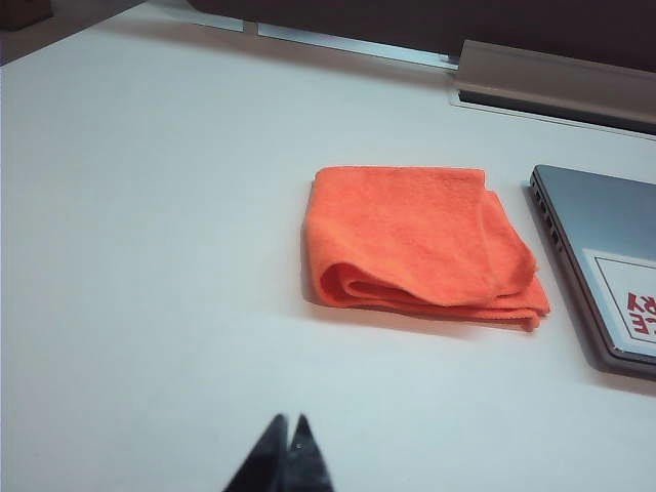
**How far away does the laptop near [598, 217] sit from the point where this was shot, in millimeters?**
It's about 375 millimetres away.

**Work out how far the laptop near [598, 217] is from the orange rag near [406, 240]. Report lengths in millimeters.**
~166 millimetres

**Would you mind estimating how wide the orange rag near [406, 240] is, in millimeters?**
About 161 millimetres across.

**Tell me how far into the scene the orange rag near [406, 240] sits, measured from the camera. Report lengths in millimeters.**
It's 333 millimetres away.

